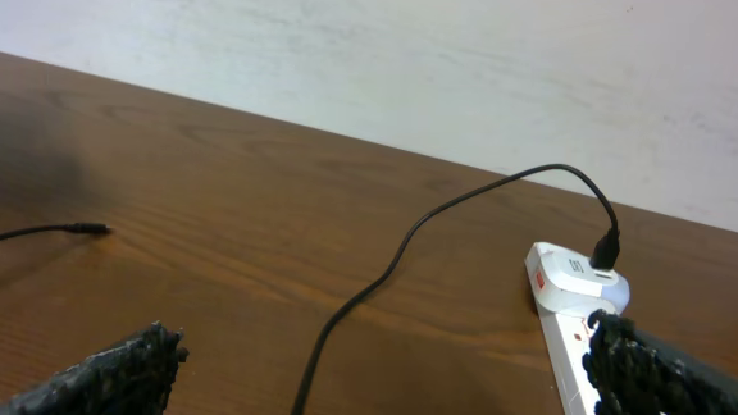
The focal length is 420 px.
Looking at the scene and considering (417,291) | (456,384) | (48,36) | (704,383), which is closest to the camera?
(704,383)

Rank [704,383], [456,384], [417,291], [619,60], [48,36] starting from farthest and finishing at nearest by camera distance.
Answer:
[48,36] → [619,60] → [417,291] → [456,384] → [704,383]

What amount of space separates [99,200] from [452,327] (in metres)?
0.340

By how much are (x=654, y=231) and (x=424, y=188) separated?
12.62 inches

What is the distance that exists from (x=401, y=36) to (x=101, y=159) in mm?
384

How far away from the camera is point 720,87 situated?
504 mm

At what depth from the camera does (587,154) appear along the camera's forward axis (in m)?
0.575

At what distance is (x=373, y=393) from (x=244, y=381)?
0.268ft

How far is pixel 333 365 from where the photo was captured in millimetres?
278

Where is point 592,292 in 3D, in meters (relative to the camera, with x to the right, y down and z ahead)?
(0.171, 0.065, 0.315)

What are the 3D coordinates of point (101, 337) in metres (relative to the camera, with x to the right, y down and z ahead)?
(-0.173, 0.084, 0.268)

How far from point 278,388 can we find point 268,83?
0.462 meters

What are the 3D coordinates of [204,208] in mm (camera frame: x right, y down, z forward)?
(-160, 1, 406)

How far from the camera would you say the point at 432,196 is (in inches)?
19.57

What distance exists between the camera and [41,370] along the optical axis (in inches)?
9.59

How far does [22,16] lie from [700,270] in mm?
982

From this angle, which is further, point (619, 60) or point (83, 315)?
point (619, 60)

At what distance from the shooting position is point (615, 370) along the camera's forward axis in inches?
3.30

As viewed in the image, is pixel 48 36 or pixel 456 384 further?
pixel 48 36

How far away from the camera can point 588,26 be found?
49.7 centimetres

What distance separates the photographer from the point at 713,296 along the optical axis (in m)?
0.440

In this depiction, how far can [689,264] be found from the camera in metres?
0.489

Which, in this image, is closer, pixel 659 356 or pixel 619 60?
pixel 659 356
